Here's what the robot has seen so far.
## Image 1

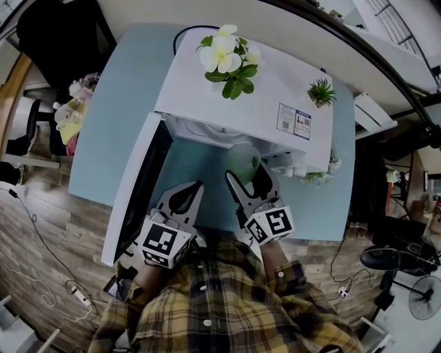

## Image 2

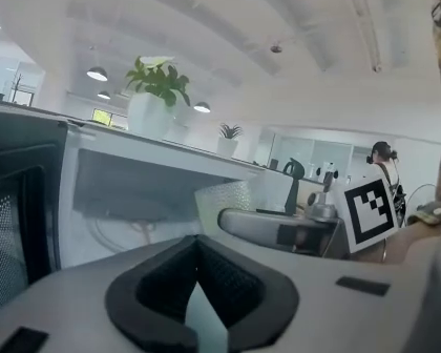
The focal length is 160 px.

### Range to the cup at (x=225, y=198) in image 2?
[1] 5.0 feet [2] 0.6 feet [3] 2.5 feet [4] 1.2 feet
2

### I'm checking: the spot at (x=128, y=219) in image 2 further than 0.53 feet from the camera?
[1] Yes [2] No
1

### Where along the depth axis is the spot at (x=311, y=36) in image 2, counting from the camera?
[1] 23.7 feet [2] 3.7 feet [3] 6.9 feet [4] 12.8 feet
3

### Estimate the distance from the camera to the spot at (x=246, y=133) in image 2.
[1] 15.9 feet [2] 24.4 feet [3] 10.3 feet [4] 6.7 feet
1

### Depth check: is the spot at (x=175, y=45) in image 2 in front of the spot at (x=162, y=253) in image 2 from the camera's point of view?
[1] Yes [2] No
2

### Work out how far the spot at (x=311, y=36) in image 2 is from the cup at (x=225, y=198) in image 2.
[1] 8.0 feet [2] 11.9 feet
2

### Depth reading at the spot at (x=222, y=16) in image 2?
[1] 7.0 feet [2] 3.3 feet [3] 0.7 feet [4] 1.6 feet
1

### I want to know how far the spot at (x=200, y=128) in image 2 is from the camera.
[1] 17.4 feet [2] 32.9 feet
1

